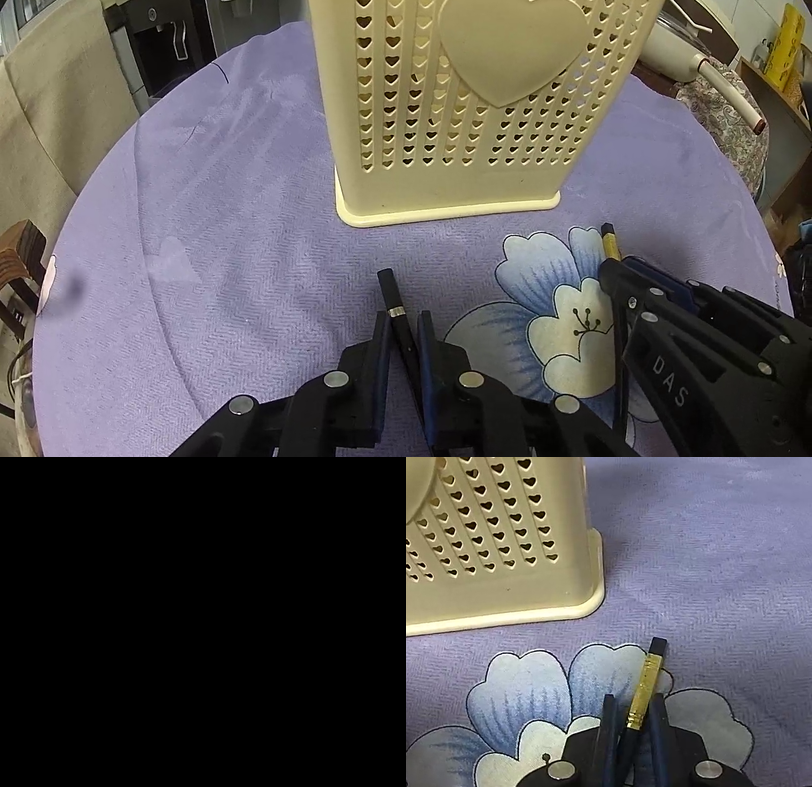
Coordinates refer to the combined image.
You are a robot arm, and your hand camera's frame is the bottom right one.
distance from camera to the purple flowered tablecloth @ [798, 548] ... 0.16 m.
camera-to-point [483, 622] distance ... 0.16 m.
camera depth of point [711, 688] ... 0.13 m.
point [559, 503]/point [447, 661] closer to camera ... Point [559, 503].
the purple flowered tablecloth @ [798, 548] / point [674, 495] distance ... 0.08 m.
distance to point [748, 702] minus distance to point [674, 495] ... -0.08 m.
